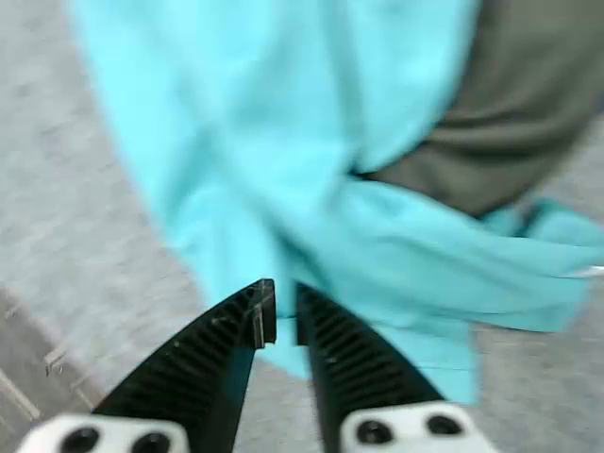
1. Less than 10 centimeters from the camera: is that where the surface at x=453, y=422 is? Answer yes or no.
yes
2. Is the surface at x=183, y=439 or is the surface at x=52, y=221 the farther one from the camera?
surface at x=52, y=221
3. camera to the surface at x=346, y=422 distance pls
(Unit: centimeters)
7.4
4. Which is farther from the spot the photo was taken from, the surface at x=166, y=362 or the surface at x=495, y=416?
surface at x=495, y=416
5. Taking depth into account, what's the distance between the surface at x=495, y=416 and the surface at x=346, y=422? (Unit: centimeters)
22.4
6. What's the z-distance of the surface at x=167, y=246 from the camera? (Unit: centimeters)
24.0
7. How far is the surface at x=183, y=439 away from the surface at x=166, y=362? (Unit: centimeters)
2.4
